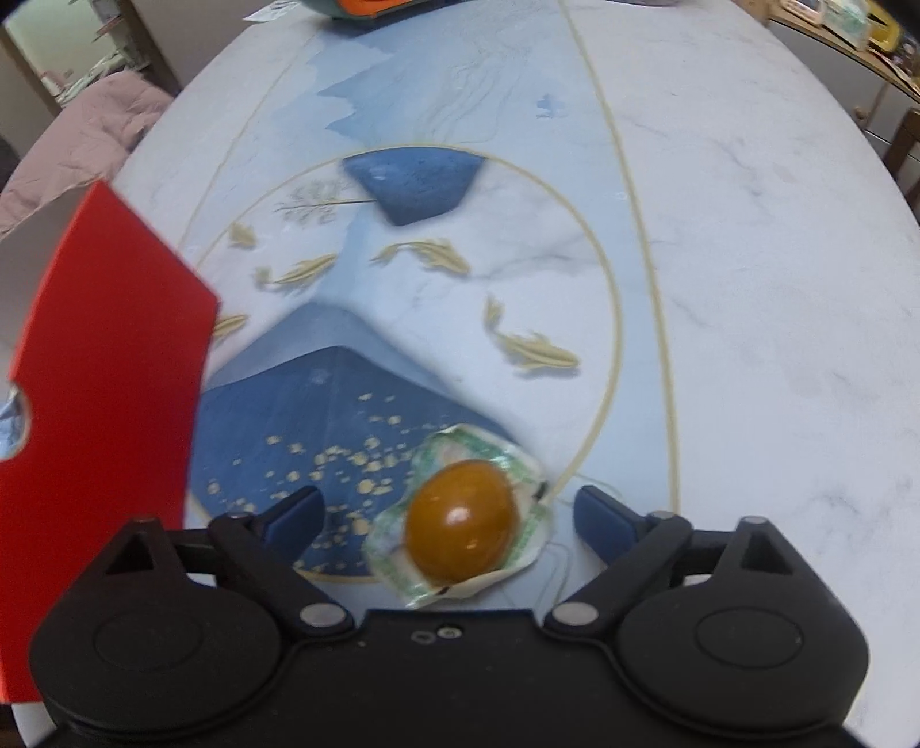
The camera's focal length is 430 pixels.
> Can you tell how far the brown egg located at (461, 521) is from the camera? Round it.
That's 12 centimeters.
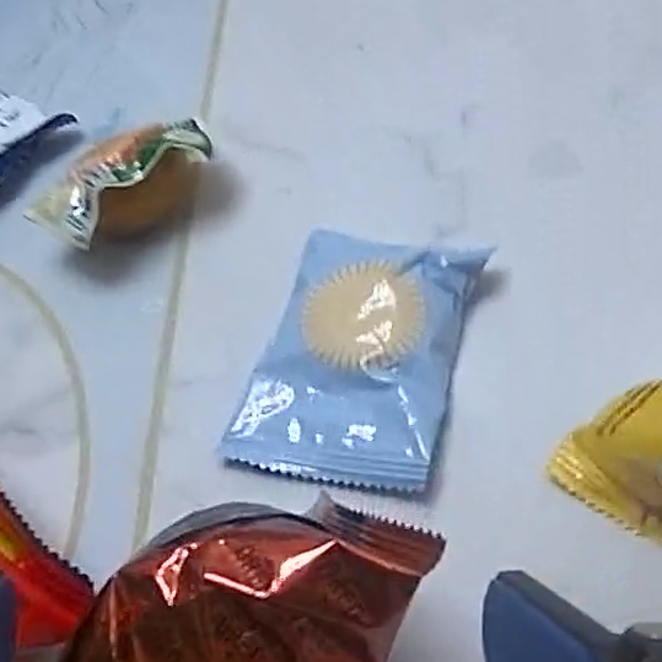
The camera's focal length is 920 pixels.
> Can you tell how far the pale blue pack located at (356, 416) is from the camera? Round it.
That's 25 centimeters.
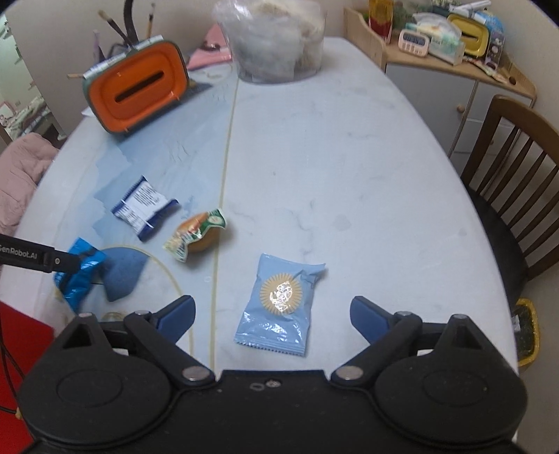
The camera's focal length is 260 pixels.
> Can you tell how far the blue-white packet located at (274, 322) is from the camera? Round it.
That's 21 centimeters.
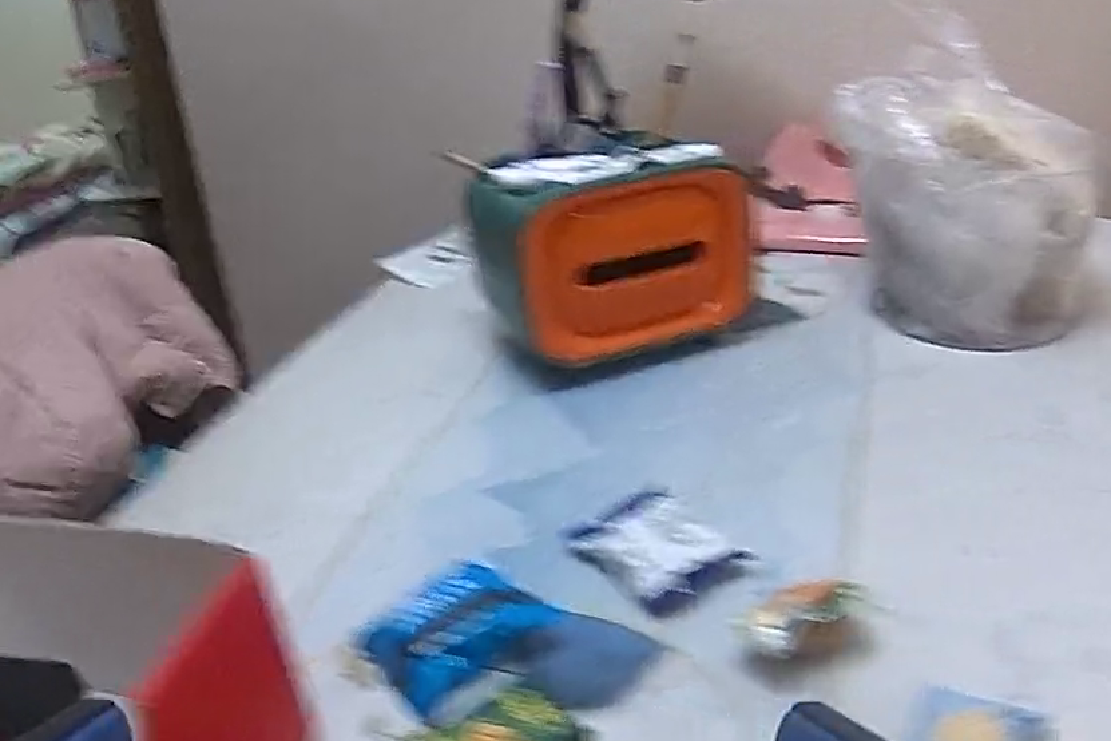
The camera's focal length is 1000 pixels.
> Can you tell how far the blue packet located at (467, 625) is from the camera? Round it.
That's 47 centimeters.
